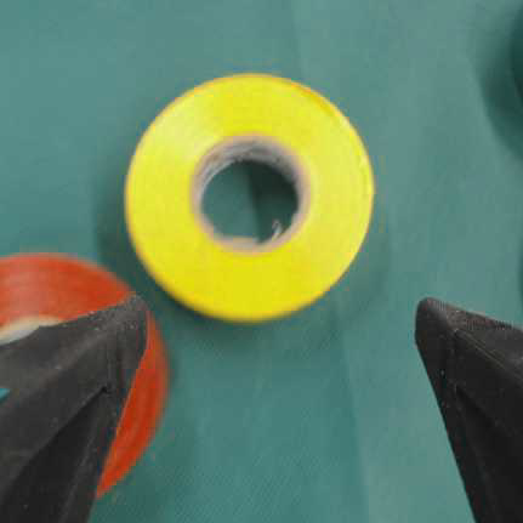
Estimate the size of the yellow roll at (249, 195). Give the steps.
Actual size ≈ 7.6 cm
Endpoints: (161, 284), (336, 108)
Size in pixels = √((336 - 161)² + (284 - 108)²) = 248 px
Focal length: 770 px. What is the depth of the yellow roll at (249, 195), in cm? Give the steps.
Distance = focal length × actual size / size in pixels = 770 × 7.6 / 248 = 23.6 cm
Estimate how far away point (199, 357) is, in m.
0.243
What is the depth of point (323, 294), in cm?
24.7
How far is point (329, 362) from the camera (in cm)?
24.4
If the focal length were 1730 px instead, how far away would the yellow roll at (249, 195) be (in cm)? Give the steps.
Distance = focal length × actual size / size in pixels = 1730 × 7.6 / 248 = 53.0 cm
